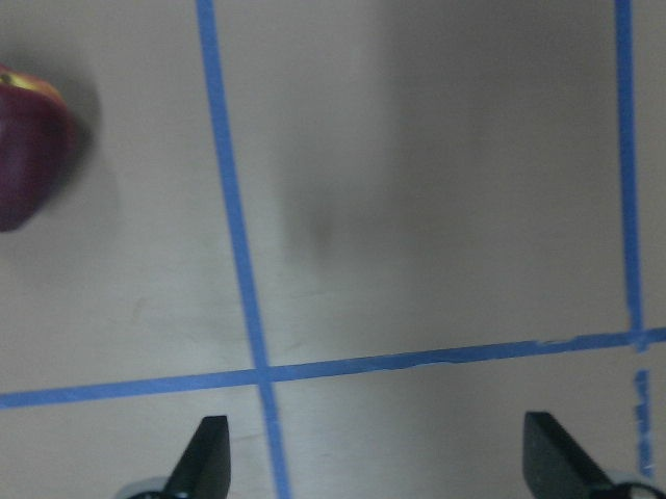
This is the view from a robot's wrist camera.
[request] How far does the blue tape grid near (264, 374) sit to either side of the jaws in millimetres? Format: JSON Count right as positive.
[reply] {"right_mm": -58}
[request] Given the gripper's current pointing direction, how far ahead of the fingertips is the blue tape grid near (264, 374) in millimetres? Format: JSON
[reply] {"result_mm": 140}
